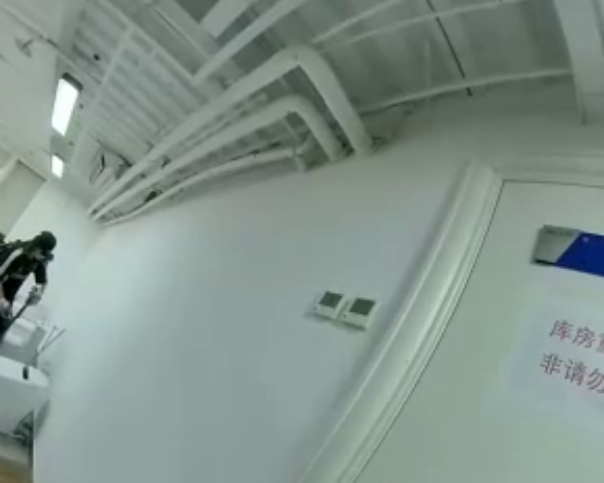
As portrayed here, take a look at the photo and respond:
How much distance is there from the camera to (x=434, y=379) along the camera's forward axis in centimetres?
63.4

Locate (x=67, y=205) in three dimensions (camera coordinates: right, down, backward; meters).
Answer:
(-3.746, -0.857, -4.476)

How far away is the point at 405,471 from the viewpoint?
0.515m

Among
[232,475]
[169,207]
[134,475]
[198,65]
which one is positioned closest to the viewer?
[232,475]

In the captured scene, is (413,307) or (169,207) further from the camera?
(169,207)

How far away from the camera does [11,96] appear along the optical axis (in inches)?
110.31

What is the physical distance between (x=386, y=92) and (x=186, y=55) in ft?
3.156

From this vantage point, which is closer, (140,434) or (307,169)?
(140,434)

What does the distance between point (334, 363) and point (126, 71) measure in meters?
2.489

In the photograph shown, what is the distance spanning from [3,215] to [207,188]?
4.090 metres

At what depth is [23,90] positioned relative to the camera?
2.630 meters

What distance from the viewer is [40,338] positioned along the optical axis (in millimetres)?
2519

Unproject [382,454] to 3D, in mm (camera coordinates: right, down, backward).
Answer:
(189, 414, -559)

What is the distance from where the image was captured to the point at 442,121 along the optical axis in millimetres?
1323

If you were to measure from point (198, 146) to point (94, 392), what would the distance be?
1.676 m

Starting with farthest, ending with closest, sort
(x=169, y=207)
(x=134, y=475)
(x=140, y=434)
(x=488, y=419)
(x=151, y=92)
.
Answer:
(x=169, y=207)
(x=151, y=92)
(x=140, y=434)
(x=134, y=475)
(x=488, y=419)

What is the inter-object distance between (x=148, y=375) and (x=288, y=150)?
4.189ft

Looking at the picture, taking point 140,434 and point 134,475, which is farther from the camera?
point 140,434

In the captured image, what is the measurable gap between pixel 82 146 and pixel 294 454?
405.3cm

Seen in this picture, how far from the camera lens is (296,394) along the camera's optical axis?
0.768 m

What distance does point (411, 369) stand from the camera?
26.43 inches

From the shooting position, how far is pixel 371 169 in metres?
1.348

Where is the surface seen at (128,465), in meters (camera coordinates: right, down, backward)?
(-0.631, 0.823, -0.854)
